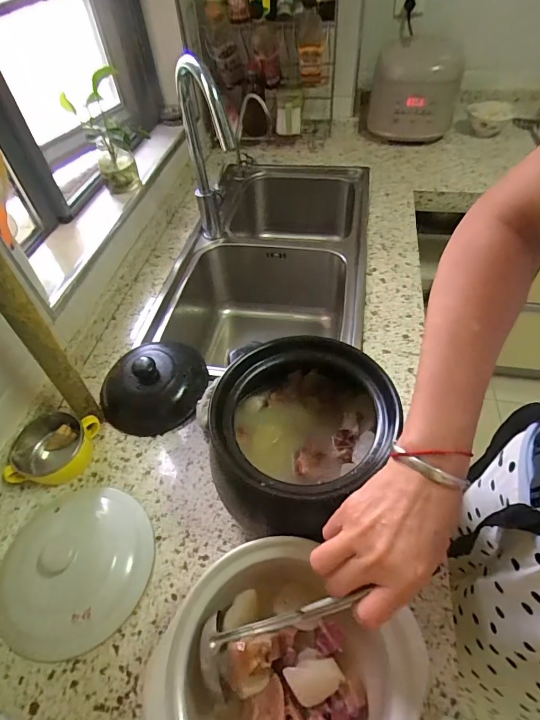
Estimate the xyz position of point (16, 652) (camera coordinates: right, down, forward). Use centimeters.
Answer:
(-27.8, 32.0, 43.1)

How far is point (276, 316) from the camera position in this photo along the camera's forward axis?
1.000 meters

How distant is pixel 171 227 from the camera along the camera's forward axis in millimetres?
937

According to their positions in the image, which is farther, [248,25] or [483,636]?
[248,25]

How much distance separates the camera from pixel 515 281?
312 millimetres

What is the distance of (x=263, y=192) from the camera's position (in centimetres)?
112.5

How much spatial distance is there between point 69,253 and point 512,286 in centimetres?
76.9

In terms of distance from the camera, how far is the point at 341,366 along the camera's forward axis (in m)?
0.467

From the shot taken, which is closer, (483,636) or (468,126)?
(483,636)

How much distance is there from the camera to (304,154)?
112.6cm

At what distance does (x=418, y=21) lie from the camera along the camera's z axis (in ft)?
3.634

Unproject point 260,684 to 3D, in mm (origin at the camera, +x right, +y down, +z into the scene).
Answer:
(-9, 291, 353)

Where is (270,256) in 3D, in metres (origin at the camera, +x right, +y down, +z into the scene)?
(0.001, -0.240, 0.913)

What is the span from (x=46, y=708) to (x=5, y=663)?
0.070m

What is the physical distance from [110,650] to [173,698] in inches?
5.25

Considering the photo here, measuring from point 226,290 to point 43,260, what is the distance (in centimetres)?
40.2

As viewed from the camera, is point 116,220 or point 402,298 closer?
point 402,298

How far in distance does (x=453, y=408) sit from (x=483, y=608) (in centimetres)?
32.5

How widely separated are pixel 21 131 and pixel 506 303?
75.6 cm

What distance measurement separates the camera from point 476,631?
0.488 metres

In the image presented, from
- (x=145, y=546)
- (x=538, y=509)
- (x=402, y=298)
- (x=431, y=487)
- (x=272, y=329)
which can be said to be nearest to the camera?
(x=431, y=487)

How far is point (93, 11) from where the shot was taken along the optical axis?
0.892 metres

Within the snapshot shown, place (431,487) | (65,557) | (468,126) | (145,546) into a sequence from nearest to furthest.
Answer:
(431,487)
(65,557)
(145,546)
(468,126)
